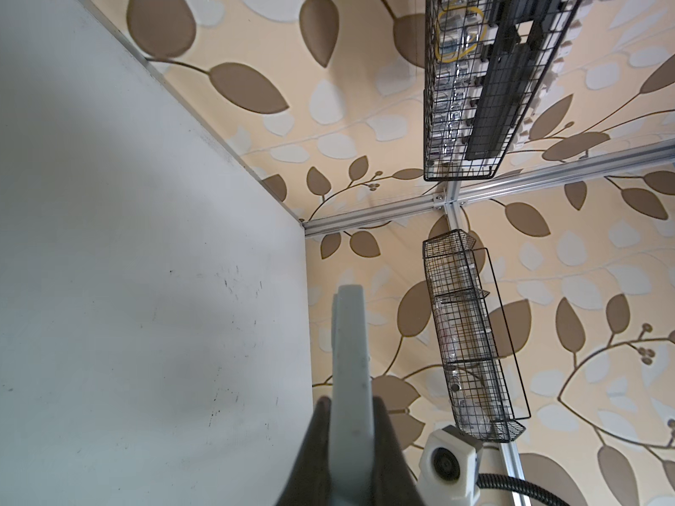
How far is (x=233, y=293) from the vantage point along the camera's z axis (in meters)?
0.443

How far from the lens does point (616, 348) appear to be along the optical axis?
570 millimetres

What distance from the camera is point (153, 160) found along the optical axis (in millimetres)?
342

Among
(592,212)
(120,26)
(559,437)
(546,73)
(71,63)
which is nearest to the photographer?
(546,73)

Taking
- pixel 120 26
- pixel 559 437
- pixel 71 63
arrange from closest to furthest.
1. pixel 71 63
2. pixel 120 26
3. pixel 559 437

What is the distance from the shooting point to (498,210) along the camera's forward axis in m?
0.724

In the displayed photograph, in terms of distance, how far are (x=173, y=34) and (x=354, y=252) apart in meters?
0.576

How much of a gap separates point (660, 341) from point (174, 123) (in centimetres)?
96.4

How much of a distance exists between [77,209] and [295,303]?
0.442 m

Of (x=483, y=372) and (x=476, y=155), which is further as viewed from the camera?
(x=483, y=372)

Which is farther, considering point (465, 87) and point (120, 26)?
point (120, 26)

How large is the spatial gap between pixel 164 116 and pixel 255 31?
152mm

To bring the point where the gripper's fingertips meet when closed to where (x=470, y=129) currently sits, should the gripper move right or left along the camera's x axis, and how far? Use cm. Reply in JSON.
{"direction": "right", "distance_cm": 14.1}

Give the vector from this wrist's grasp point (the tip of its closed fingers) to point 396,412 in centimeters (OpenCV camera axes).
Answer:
(13.7, 30.1, 56.6)

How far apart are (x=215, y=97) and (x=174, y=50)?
0.243 ft

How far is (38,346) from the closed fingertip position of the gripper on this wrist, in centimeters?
25.1

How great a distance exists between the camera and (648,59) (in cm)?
43.2

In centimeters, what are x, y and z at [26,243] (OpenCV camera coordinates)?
(-22.8, -0.6, 21.9)

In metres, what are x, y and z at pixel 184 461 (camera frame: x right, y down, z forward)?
(-0.164, 0.209, 0.310)

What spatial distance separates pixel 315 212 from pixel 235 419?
51.7cm

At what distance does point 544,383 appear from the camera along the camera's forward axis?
587 mm

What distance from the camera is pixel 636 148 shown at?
641mm

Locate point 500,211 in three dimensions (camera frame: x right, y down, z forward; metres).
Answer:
(0.431, -0.101, 0.721)

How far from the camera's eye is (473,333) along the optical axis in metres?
0.625

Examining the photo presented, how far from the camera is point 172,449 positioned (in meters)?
0.300

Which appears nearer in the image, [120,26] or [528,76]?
[528,76]

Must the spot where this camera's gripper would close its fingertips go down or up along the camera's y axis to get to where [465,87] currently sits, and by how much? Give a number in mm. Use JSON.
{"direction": "up", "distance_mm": 195}
